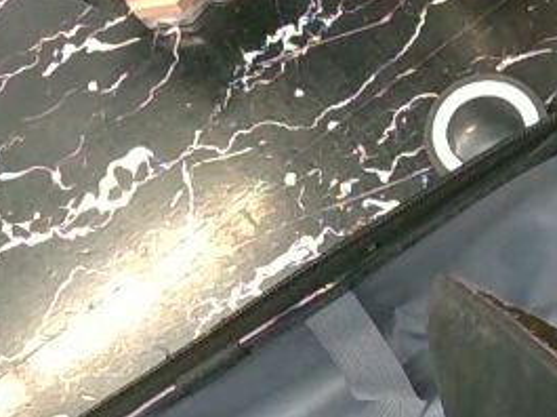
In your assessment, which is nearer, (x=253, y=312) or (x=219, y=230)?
(x=253, y=312)

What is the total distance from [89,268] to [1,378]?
0.264 feet

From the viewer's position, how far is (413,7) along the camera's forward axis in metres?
0.449

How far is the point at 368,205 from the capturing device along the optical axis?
1.414 feet

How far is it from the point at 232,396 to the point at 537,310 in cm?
14.3

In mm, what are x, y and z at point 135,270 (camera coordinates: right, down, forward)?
(-80, 34, 453)

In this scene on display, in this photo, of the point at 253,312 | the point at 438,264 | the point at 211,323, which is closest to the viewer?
the point at 253,312

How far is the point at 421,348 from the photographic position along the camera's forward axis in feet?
1.248

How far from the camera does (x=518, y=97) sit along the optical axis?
0.373 meters

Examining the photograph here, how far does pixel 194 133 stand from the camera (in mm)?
462

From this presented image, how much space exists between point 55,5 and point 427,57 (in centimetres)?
23.2

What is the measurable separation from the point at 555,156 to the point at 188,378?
15.8 cm

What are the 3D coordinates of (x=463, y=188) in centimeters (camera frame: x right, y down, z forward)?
(6.6, -0.7, 30.3)

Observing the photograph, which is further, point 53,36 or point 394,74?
point 53,36

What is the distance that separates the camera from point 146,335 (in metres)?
0.443

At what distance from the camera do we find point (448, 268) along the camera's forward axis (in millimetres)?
359

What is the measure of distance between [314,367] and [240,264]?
3.50 inches

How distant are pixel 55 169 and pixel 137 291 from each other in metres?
0.092

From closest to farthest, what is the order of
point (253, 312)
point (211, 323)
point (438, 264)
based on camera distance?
point (253, 312)
point (438, 264)
point (211, 323)

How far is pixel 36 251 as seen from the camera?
47.0 cm

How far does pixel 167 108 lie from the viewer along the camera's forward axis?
0.470 m

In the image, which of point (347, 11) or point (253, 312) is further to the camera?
point (347, 11)

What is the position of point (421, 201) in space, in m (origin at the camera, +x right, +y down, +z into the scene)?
(0.051, -0.003, 0.305)
